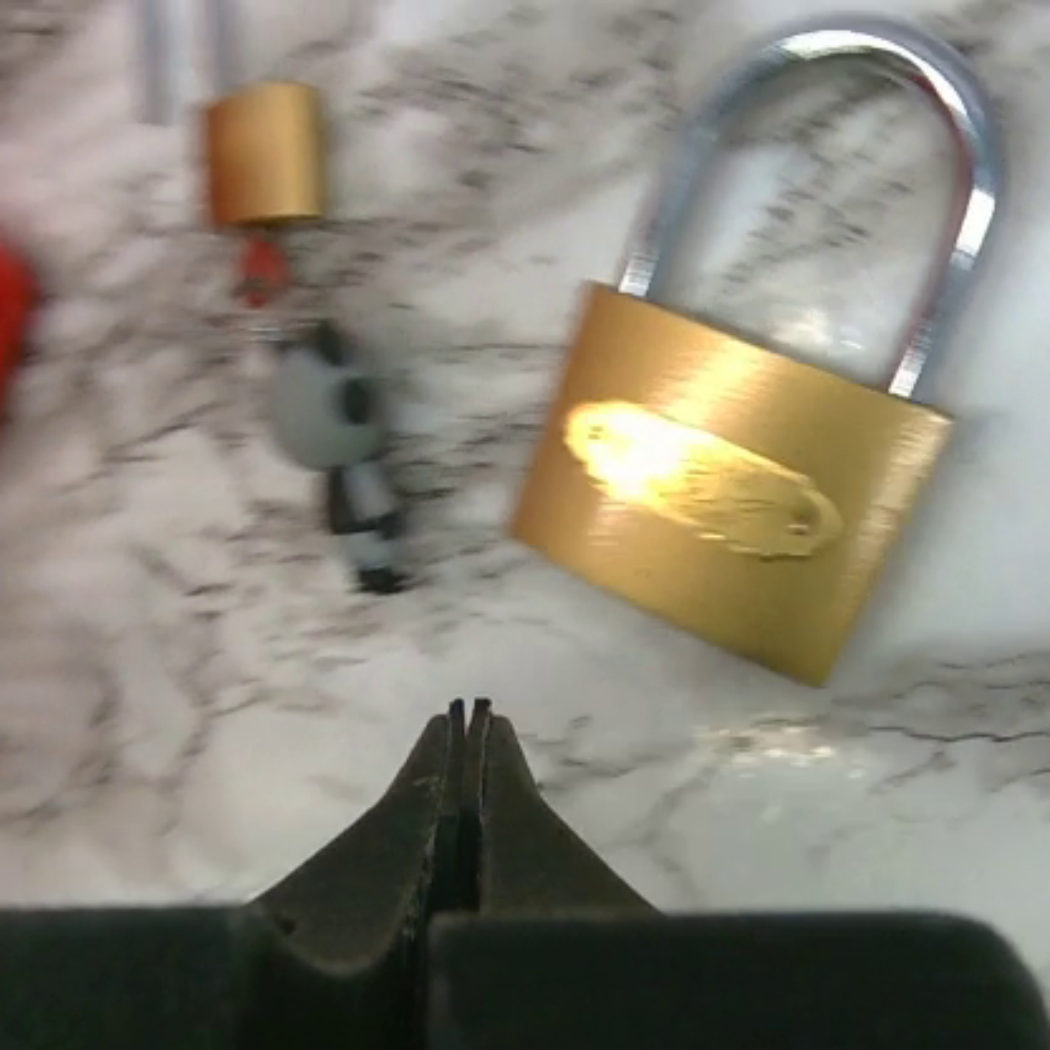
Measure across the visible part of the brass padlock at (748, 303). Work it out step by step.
Physical span ≈ 5.8 cm
Endpoints: (631, 245), (918, 388)
Apparent span = √((918 - 631)² + (388 - 245)²) = 321 px
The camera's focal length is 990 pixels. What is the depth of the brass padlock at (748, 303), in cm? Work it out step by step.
Distance from the camera = focal length × physical span / apparent span = 990 × 5.8 / 321 = 17.9 cm
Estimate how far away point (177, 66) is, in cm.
22.3
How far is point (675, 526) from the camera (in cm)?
17.2
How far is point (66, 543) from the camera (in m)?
0.273
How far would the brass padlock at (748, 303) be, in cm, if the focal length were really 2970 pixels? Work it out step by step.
Distance from the camera = focal length × physical span / apparent span = 2970 × 5.8 / 321 = 53.7 cm
